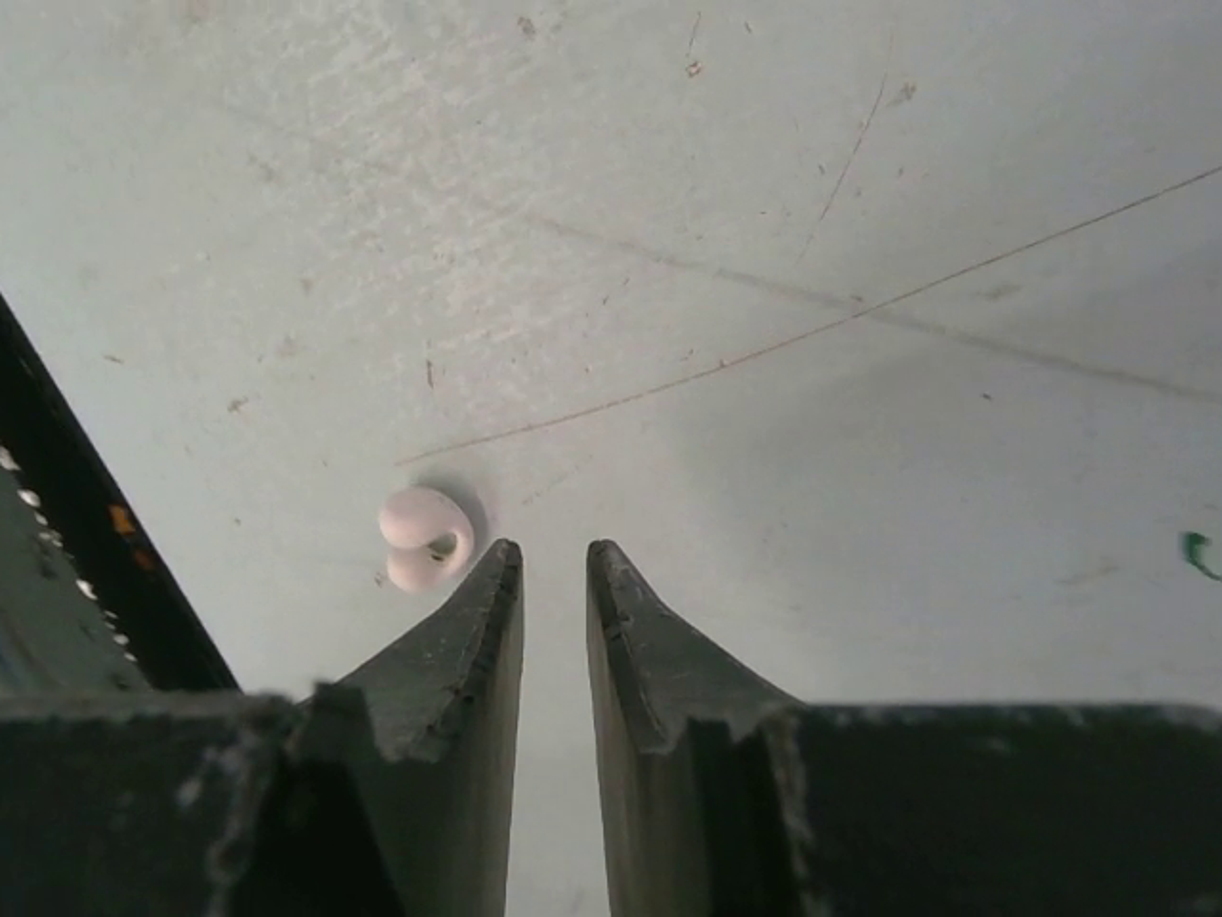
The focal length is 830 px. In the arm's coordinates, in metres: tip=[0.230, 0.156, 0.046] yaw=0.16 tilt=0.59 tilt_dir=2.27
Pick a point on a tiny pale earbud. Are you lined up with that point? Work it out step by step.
Tiny pale earbud: at (426, 530)
Spot straight below the gripper: (614, 469)
Error right in the image ≈ -0.048 m
Error up in the image ≈ -0.022 m
Image right, in the arm's axes = (cos(yaw), sin(yaw)) = (cos(0.16), sin(0.16)) = (0.987, 0.159)
Image up, in the arm's axes = (-sin(yaw), cos(yaw)) = (-0.159, 0.987)
Move = error right × image right + error up × image up = -0.048 × (0.987, 0.159) + (-0.022) × (-0.159, 0.987) = (-0.044, -0.029) m
Goal = tip + move = (0.230, 0.156) + (-0.044, -0.029) = (0.186, 0.127) m
Length of the move = √((-0.044)² + (-0.029)²) = 0.053 m
Lined up (within 0.02 m)? 0.053 ≥ 0.02, so no
